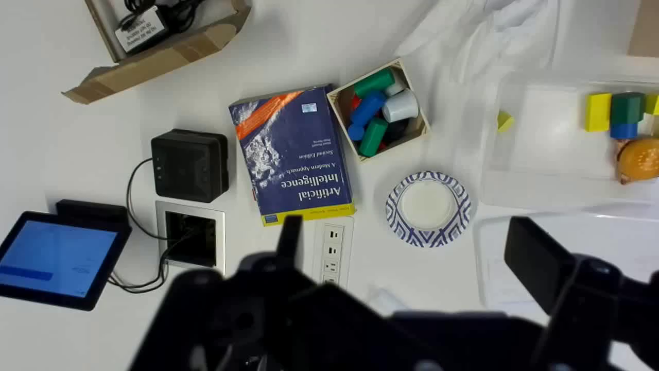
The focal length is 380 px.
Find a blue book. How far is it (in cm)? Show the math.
Pixel: (295, 154)
Edge pixels: (279, 94), (302, 213)
Size in pixels = √((302 − 279)² + (213 − 94)²) = 121 px
Actual size ≈ 22.3 cm
Depth = focal length × actual size / size in pixels = 380 × 22.3 / 121 = 70.0 cm
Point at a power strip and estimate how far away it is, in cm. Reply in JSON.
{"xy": [331, 253], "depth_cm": 78.7}
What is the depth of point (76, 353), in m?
1.062
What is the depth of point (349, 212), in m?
0.701
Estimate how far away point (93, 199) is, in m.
0.861
